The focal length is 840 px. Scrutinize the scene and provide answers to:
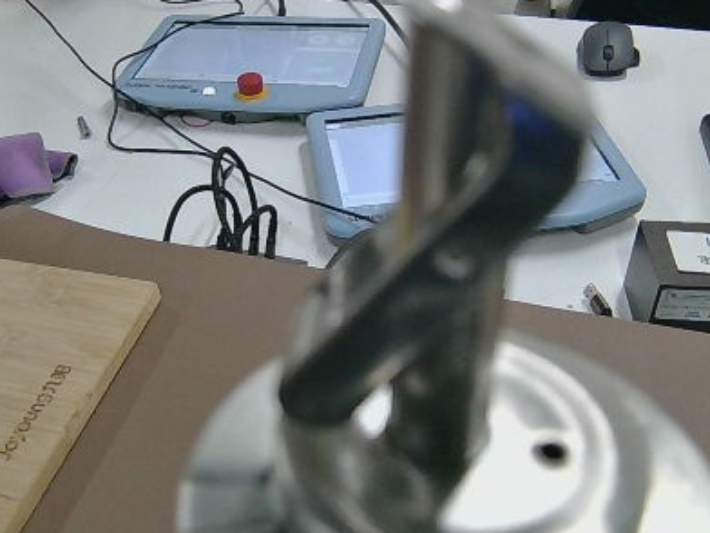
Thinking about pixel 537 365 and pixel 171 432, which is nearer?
pixel 537 365

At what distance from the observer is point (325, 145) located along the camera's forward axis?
84.5 centimetres

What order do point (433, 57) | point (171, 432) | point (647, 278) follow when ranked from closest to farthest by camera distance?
1. point (433, 57)
2. point (171, 432)
3. point (647, 278)

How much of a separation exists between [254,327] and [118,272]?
11.4 centimetres

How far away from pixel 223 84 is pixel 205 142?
0.270ft

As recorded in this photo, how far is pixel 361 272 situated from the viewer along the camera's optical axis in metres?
0.150

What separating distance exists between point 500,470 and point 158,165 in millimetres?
770

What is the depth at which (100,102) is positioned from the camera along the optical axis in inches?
38.96

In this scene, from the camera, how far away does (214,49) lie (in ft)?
3.346

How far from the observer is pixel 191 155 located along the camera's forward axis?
896 mm

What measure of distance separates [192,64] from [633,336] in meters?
0.660

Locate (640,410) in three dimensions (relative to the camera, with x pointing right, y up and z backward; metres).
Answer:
(0.063, -0.032, -0.189)

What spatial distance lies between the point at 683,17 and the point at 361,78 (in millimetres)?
695

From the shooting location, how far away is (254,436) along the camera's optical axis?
192 millimetres

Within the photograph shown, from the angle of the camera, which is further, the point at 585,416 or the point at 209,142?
the point at 209,142

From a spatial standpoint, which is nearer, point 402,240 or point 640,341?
point 402,240

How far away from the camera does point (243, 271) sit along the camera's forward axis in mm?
581

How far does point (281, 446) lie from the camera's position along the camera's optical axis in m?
0.173

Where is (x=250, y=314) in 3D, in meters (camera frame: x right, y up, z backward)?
(-0.069, -0.032, -0.549)

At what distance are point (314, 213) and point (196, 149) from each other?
0.191 m

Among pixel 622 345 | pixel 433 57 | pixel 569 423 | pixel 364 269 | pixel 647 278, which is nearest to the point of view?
pixel 433 57

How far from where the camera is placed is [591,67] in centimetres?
100.6

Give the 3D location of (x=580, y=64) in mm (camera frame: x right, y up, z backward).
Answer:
(274, 246, -1028)
